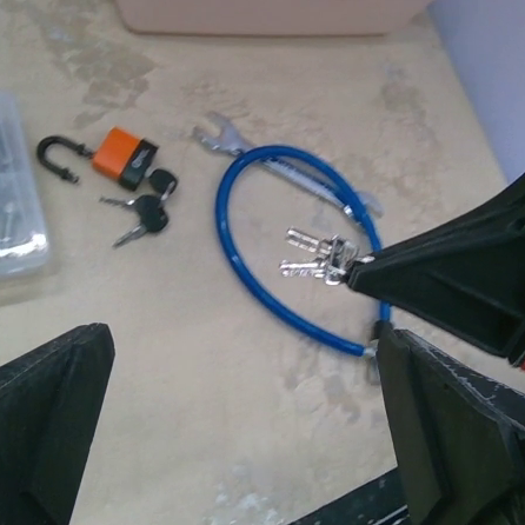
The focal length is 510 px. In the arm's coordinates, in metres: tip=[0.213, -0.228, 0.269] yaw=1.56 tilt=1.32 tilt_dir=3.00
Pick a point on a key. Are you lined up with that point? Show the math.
Key: pixel (153, 219)
Going straight down, the gripper lands at: (89, 431)
Gap right in the image ≈ 0.025 m
Gap up in the image ≈ 0.170 m
Image right, in the arm's axes = (cos(yaw), sin(yaw)) = (cos(1.56), sin(1.56)) = (0.011, 1.000)
Image up, in the arm's axes = (-sin(yaw), cos(yaw)) = (-1.000, 0.011)
Move = gap right × image right + gap up × image up = 0.025 × (0.011, 1.000) + 0.170 × (-1.000, 0.011) = (-0.170, 0.027) m
Target = tip + move = (0.213, -0.228) + (-0.170, 0.027) = (0.043, -0.201) m
Length of the move = √((-0.170)² + 0.027²) = 0.172 m
Lined up (within 0.02 m)? 0.172 ≥ 0.02, so no
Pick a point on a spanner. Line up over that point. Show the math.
Spanner: pixel (230, 143)
Going straight down, the gripper lands at: (89, 431)
Gap right in the image ≈ 0.091 m
Gap up in the image ≈ 0.274 m
Image right, in the arm's axes = (cos(yaw), sin(yaw)) = (cos(1.56), sin(1.56)) = (0.011, 1.000)
Image up, in the arm's axes = (-sin(yaw), cos(yaw)) = (-1.000, 0.011)
Move = gap right × image right + gap up × image up = 0.091 × (0.011, 1.000) + 0.274 × (-1.000, 0.011) = (-0.273, 0.094) m
Target = tip + move = (0.213, -0.228) + (-0.273, 0.094) = (-0.060, -0.134) m
Length of the move = √((-0.273)² + 0.094²) = 0.289 m
Lined up before moving (within 0.02 m)? 0.289 ≥ 0.02, so no
